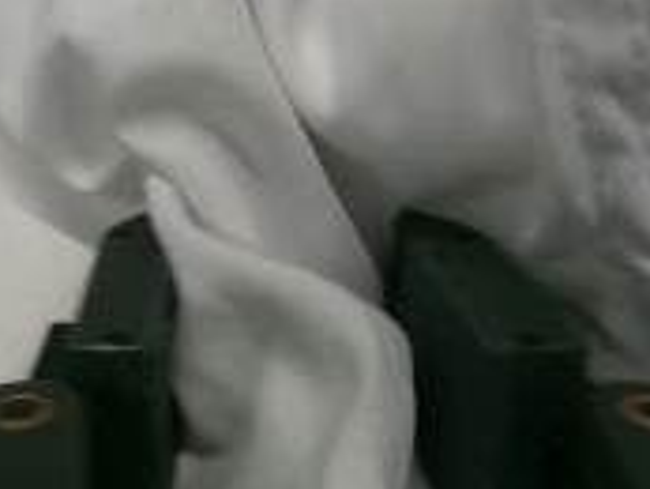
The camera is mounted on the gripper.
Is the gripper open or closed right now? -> Open, with its jaws apart
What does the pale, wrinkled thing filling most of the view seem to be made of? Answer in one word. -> Fabric
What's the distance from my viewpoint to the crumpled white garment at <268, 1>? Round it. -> 9cm
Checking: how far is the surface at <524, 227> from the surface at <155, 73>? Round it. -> 4cm
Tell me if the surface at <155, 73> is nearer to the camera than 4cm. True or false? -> false
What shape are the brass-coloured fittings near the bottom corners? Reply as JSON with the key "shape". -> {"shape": "ring"}
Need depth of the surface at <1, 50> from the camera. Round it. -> 10cm
